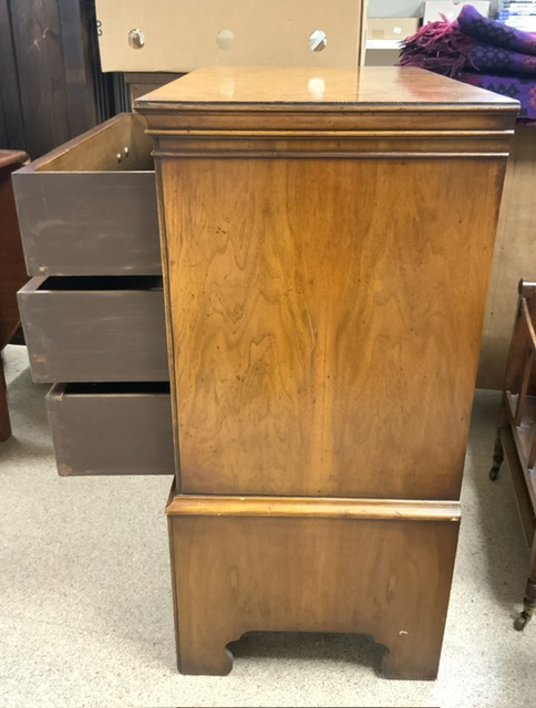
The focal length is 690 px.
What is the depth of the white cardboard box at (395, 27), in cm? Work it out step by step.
Edges: (366, 27), (418, 26)
Actual size: about 24.0 cm
Size in pixels = sqrt((418 - 366)^2 + (27 - 26)^2) = 52 px
Distance from the camera = focal length * actual size / size in pixels = 690 * 24.0 / 52 = 318.5 cm
